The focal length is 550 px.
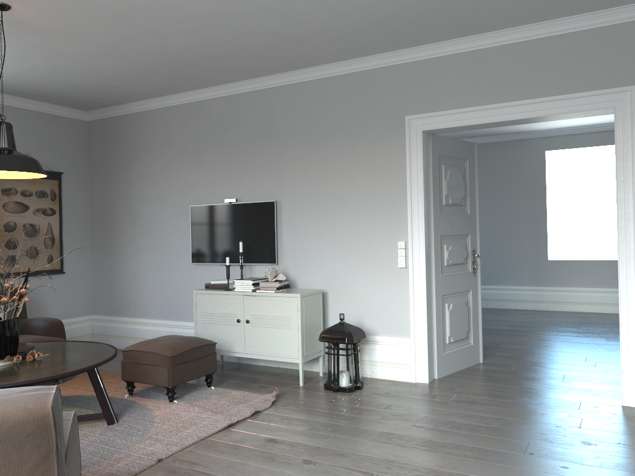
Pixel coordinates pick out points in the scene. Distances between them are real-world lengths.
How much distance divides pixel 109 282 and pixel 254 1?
4040mm

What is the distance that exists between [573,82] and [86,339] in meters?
5.63

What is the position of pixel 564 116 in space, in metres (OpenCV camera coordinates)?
(1.83, -0.87, 4.07)

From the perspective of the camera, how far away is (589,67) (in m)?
3.91

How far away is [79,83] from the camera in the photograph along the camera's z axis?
524 centimetres

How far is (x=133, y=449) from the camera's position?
10.6ft

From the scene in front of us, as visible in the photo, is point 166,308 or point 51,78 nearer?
point 51,78

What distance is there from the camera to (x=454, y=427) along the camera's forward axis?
346 cm

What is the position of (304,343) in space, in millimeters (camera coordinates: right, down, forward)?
(-105, 903, 4543)

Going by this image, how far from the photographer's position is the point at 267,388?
445cm

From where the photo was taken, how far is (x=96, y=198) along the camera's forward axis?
6.45 metres

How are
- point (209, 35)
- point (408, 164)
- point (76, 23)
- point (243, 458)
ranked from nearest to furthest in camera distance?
1. point (243, 458)
2. point (76, 23)
3. point (209, 35)
4. point (408, 164)

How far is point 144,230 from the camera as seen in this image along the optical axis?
608cm

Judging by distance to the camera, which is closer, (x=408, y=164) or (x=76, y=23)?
(x=76, y=23)

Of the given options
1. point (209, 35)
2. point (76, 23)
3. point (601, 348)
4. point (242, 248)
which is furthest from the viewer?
point (601, 348)

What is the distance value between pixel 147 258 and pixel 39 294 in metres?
1.19

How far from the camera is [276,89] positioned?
521cm

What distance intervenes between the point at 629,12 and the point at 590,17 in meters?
0.24

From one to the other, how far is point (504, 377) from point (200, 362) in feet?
8.26

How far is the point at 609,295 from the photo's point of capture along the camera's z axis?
26.1ft

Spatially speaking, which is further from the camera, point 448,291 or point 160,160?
point 160,160

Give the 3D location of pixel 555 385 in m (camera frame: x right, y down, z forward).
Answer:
(1.89, 1.19, 4.35)

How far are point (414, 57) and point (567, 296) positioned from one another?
530 cm
